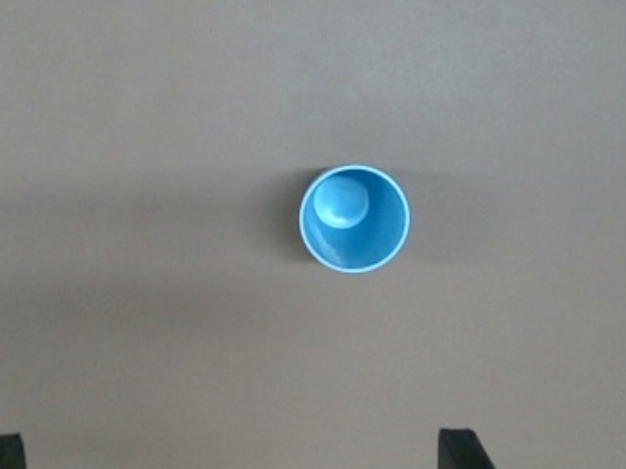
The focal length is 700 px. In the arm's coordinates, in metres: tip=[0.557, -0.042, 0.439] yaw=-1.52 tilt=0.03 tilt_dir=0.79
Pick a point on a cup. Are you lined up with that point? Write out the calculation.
Cup: pixel (354, 220)
Where the gripper would land: (273, 210)
Offset right in the picture ≈ 0.070 m
Offset up in the picture ≈ -0.010 m
Picture right, in the arm's axes = (cos(yaw), sin(yaw)) = (cos(-1.52), sin(-1.52)) = (0.051, -0.999)
Picture up, in the arm's axes = (-sin(yaw), cos(yaw)) = (0.999, 0.051)
Move = offset right × picture right + offset up × picture up = 0.070 × (0.051, -0.999) + (-0.010) × (0.999, 0.051) = (-0.006, -0.070) m
New position = tip + move = (0.557, -0.042) + (-0.006, -0.070) = (0.551, -0.112) m
Length of the move = √((-0.006)² + (-0.070)²) = 0.070 m
Lined up (within 0.02 m)? 0.070 ≥ 0.02, so no
